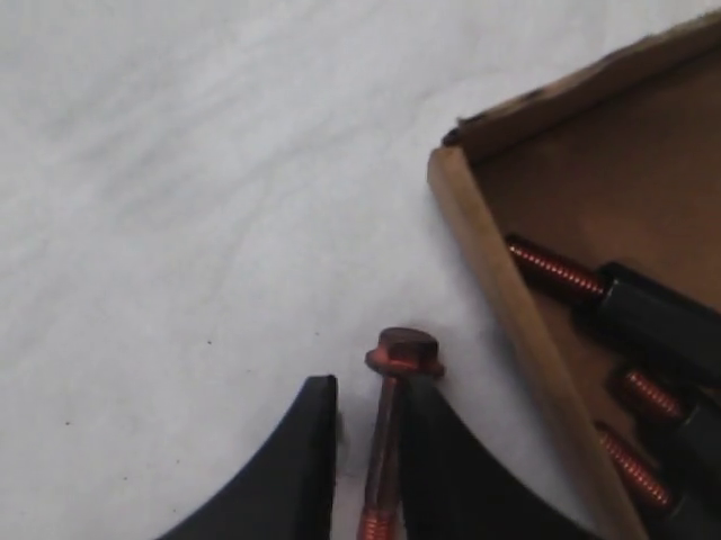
Of the point at <19, 482> and the point at <658, 313>, the camera is farther from the point at <19, 482>.
The estimated depth of the point at <452, 59> from the camera is 6.0 in.
The distance from the camera to the point at <9, 145> comes out to 6.3 in.
Seen from the camera, the point at <545, 494> lies at a depth of 6.0 in.
Looking through the camera, the point at <80, 26> is about 6.2 in away.
